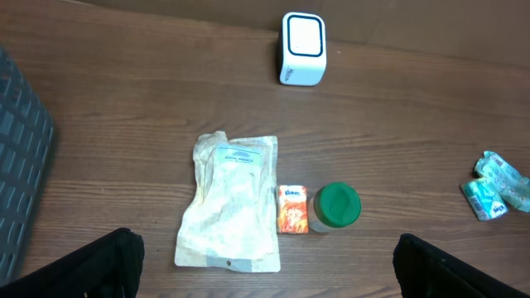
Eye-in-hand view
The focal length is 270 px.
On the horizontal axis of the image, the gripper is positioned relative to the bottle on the left.
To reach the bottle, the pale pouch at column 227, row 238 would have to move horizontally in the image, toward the right.
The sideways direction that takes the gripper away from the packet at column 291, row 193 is left.
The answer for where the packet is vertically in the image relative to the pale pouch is up.
